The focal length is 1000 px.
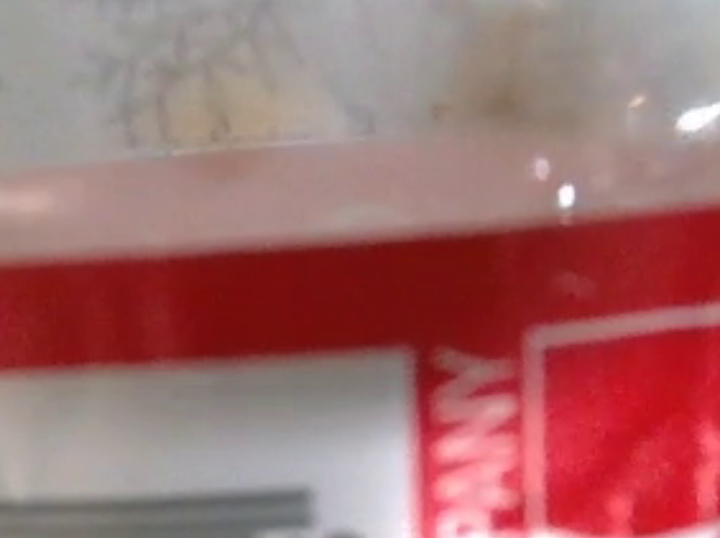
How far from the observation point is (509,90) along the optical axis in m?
0.183

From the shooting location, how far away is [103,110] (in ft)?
0.532

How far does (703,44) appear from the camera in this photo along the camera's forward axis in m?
0.183

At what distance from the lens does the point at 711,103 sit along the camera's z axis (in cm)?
18.3

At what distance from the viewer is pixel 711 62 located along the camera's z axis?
0.603 feet

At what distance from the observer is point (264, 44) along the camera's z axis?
0.168 metres

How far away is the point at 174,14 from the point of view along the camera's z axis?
0.165 m

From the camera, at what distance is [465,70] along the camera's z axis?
0.181 meters

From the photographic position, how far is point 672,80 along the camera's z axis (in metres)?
0.183
